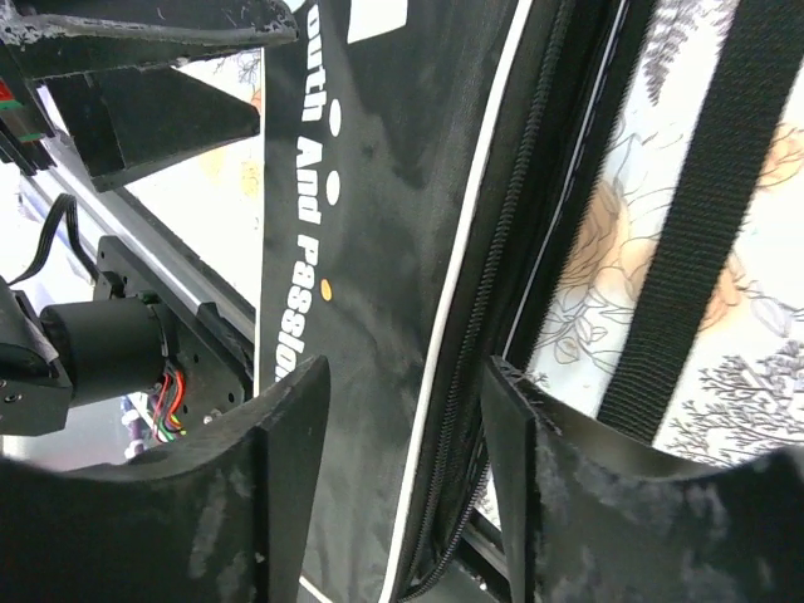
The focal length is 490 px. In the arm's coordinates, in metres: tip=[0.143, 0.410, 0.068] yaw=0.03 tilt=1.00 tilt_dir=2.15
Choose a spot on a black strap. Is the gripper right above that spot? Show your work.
Black strap: pixel (763, 49)
Where the gripper would land: (417, 366)
Offset right in the picture: about 0.084 m
Offset up in the picture: about 0.087 m
Picture right, in the arm's axes = (cos(yaw), sin(yaw)) = (cos(0.03), sin(0.03)) = (1.000, 0.030)
Picture up, in the arm's axes = (-sin(yaw), cos(yaw)) = (-0.030, 1.000)
Move = offset right * picture right + offset up * picture up = 0.084 * (1.000, 0.030) + 0.087 * (-0.030, 1.000) = (0.081, 0.090) m
Goal = tip + move = (0.143, 0.410) + (0.081, 0.090) = (0.224, 0.500) m
Distance to move = sqrt(0.081^2 + 0.090^2) = 0.121 m
Lined up (within 0.02 m)? 0.121 >= 0.02, so no
